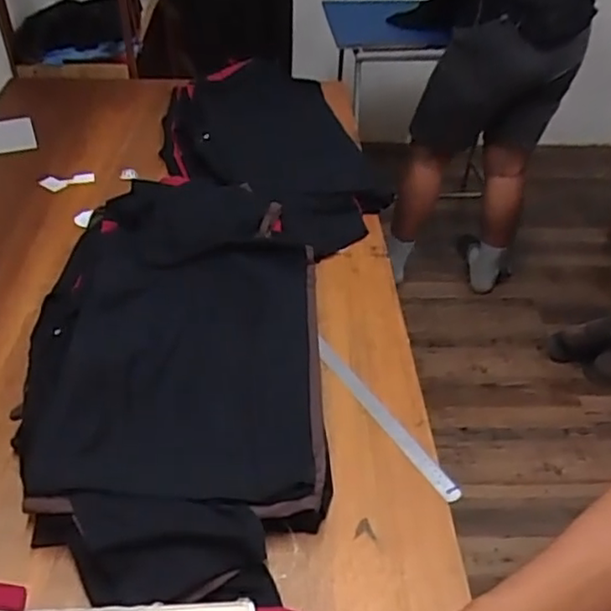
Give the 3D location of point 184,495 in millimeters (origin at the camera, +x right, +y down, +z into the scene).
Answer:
(-139, 219, 752)

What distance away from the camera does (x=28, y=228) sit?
122.1 centimetres

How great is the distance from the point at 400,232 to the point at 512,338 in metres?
0.524

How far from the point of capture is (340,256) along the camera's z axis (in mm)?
1167

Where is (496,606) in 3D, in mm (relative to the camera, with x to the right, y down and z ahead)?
(112, 176, 384)

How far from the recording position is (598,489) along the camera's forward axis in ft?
5.799

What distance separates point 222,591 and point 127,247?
54.5 centimetres

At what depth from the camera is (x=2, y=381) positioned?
0.919 metres

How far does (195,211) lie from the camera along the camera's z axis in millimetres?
1105

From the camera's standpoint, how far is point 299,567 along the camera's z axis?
74.9 centimetres

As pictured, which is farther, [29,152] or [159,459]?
[29,152]

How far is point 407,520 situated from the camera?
2.637 ft

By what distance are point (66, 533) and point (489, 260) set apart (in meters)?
1.779

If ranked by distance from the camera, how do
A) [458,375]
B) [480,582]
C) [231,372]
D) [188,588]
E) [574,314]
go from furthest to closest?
[574,314], [458,375], [480,582], [231,372], [188,588]

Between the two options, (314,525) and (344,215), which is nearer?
(314,525)

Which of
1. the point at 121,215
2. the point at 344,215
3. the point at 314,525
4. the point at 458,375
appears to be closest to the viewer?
the point at 314,525

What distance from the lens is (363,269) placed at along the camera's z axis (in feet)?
3.744

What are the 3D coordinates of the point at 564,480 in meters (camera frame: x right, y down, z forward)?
(0.703, 0.475, 1.783)

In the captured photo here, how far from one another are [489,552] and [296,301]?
947 mm

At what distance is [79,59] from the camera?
5.351 ft

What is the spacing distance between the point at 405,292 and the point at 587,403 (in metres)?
0.667

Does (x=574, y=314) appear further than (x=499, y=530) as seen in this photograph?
Yes

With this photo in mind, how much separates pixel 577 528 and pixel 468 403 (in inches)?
63.38
